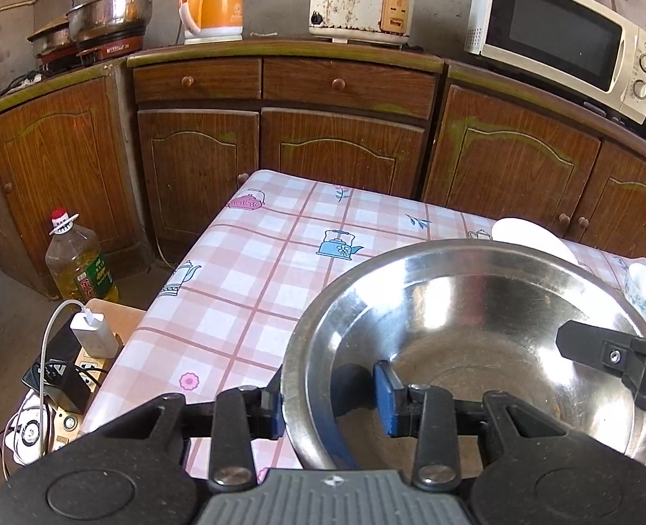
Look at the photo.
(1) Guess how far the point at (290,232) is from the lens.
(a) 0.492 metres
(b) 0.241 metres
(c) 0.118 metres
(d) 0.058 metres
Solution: (a) 0.492 metres
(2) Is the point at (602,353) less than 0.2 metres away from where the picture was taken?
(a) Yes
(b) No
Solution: (a) Yes
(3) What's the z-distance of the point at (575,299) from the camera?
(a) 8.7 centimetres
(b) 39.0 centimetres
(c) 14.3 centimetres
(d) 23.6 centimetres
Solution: (c) 14.3 centimetres
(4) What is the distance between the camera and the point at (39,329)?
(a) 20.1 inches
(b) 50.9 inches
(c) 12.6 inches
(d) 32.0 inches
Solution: (d) 32.0 inches
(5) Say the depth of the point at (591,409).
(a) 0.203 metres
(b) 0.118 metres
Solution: (b) 0.118 metres
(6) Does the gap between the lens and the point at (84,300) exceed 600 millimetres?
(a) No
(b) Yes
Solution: (b) Yes
